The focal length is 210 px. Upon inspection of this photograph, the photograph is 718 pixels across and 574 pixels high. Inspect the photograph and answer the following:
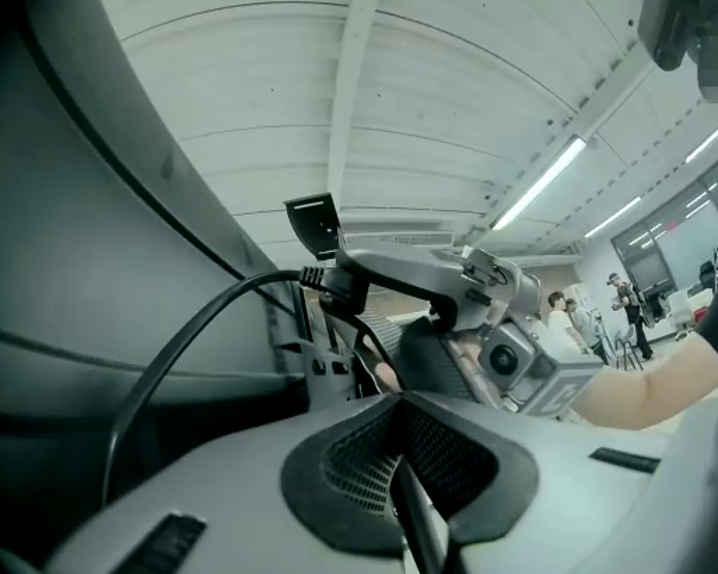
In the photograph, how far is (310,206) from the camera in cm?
47.9

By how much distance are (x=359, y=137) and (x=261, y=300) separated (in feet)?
5.000

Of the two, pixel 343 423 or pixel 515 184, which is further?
pixel 515 184

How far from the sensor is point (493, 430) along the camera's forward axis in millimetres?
57

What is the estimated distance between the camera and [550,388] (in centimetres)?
7.8

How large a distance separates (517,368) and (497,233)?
3.497m

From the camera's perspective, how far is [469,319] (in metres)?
0.136

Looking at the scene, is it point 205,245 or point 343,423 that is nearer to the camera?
point 343,423

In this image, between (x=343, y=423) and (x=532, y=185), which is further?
(x=532, y=185)

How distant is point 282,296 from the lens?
0.327m

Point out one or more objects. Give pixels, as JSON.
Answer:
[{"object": "black cable", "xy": [178, 352]}]

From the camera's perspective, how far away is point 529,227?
2729mm

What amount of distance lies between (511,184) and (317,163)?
204.0 centimetres

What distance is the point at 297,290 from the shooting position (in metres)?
0.349

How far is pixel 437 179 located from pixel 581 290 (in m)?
4.422

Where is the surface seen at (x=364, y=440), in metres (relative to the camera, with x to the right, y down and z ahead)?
(0.000, 0.063, 0.075)

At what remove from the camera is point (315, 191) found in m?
1.743

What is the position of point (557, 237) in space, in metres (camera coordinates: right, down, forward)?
(3.933, -1.067, 3.072)
